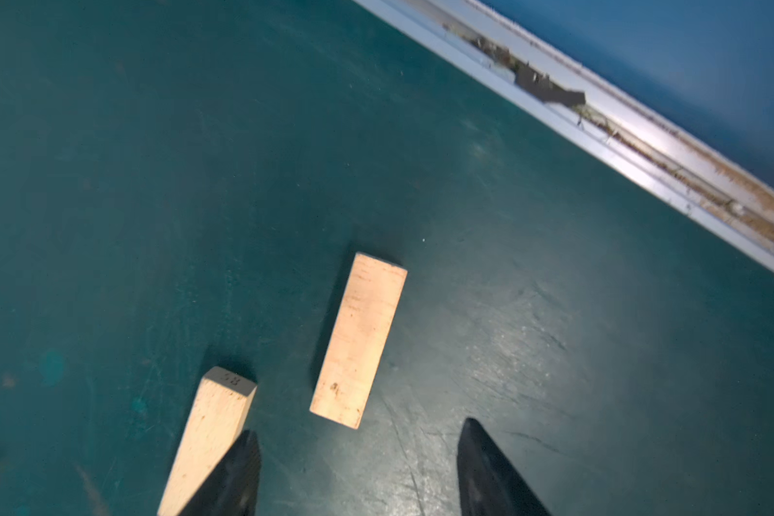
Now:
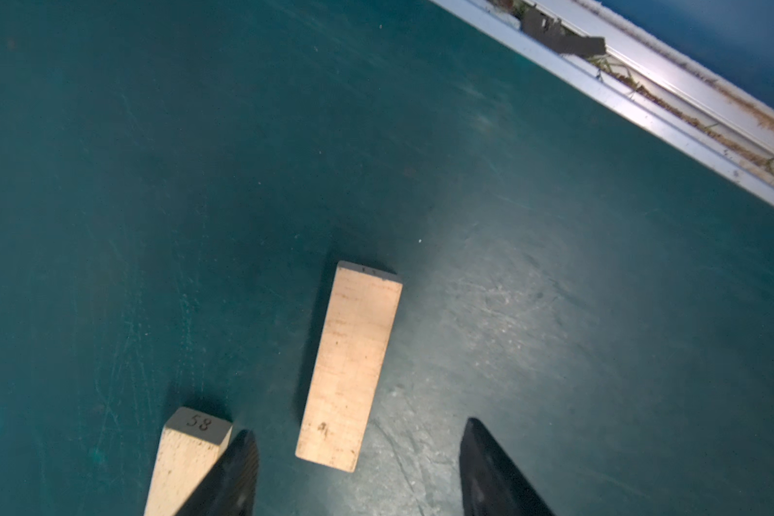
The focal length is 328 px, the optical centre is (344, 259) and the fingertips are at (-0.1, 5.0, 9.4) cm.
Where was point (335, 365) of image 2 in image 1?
[348, 334]
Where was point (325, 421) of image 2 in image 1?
[337, 381]
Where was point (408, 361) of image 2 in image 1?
[408, 341]
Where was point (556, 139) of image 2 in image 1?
[538, 168]
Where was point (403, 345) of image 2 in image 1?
[405, 327]
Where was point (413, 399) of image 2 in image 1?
[411, 375]
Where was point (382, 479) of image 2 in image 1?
[380, 445]
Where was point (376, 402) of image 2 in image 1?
[380, 372]
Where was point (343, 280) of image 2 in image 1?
[360, 264]
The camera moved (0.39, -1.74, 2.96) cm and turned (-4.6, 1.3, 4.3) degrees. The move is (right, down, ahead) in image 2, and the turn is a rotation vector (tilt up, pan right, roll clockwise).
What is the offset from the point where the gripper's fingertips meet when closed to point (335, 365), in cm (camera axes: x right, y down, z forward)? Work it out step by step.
Same point in image 1: (348, 334)
Lens distortion: small
Without the rotation = (348, 334) rotated by (4.6, -1.3, -4.3) degrees = (345, 307)
Disparity in y = 307 - 365 = -58 px
Pixels from centre = 307 - 259 = 48 px
Depth = (focal length * move down - pixels from centre * move ahead) / disparity = (328 * (-1.74) - 48 * 2.96) / (-58) = (-570.72 - 142.08) / (-58) = -712.8 / (-58) = 12.3 cm
Right of the camera ~ -0.3 cm
Down from the camera ~ 3.7 cm
From the fingertips = (right, down, depth) - fingertips = (-0.3, 3.7, 12.3) - (-0.1, 5.0, 9.4) = (-0.2, -1.3, 2.9) cm
If I closed now, would that point be between the fingertips? no
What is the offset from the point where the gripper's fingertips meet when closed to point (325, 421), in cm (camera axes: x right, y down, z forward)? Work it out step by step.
Same point in image 1: (337, 381)
Lens distortion: small
Without the rotation = (337, 381) rotated by (4.6, -1.3, -4.3) degrees = (338, 352)
Disparity in y = 352 - 421 = -69 px
Pixels from centre = 352 - 259 = 93 px
Depth = (focal length * move down - pixels from centre * move ahead) / disparity = (328 * (-1.74) - 93 * 2.96) / (-69) = (-570.72 - 275.28) / (-69) = -846 / (-69) = 12.3 cm
Right of the camera ~ -0.7 cm
Down from the camera ~ 5.7 cm
From the fingertips = (right, down, depth) - fingertips = (-0.7, 5.7, 12.3) - (-0.1, 5.0, 9.4) = (-0.6, 0.7, 2.9) cm
If I closed now, would that point be between the fingertips? no
